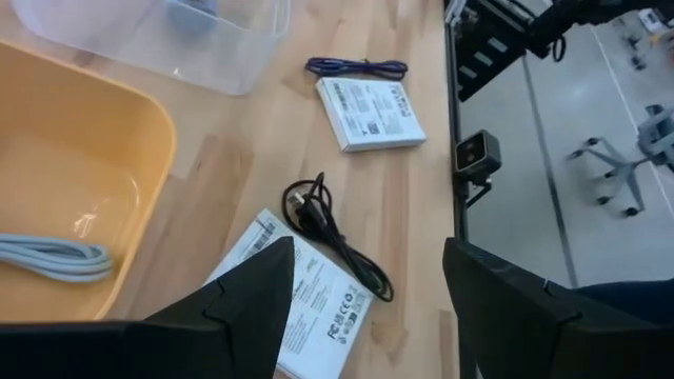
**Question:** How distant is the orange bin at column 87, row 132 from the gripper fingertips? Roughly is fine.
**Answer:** The gap is 20 centimeters.

